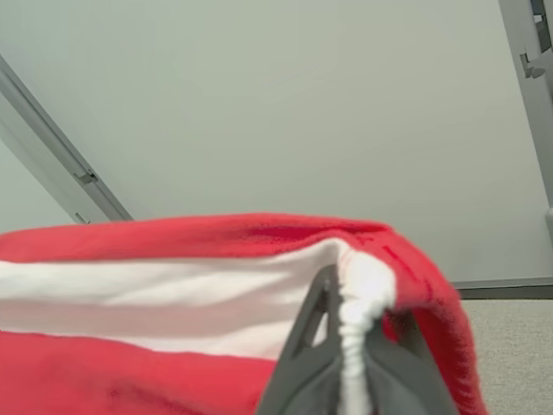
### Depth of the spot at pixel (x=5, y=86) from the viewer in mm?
1126 millimetres

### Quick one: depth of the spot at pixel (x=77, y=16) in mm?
988 millimetres

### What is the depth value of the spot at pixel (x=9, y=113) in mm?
1124 millimetres

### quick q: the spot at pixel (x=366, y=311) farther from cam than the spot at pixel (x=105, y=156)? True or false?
False

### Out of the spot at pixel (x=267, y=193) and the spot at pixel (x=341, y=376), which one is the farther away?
The spot at pixel (x=267, y=193)

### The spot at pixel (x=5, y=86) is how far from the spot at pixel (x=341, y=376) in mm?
1219 millimetres

